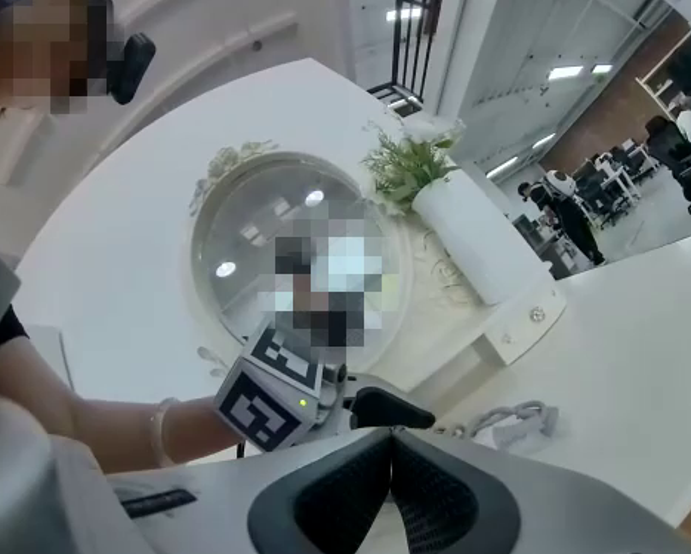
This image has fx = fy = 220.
Of the point at (497, 123) and the point at (283, 145), which sits deeper in the scene?

The point at (497, 123).

Of the point at (567, 414) and the point at (419, 154), which sits deeper in the scene?

The point at (419, 154).

Of the point at (327, 111) and the point at (361, 375), which sits deeper in the scene?

The point at (327, 111).

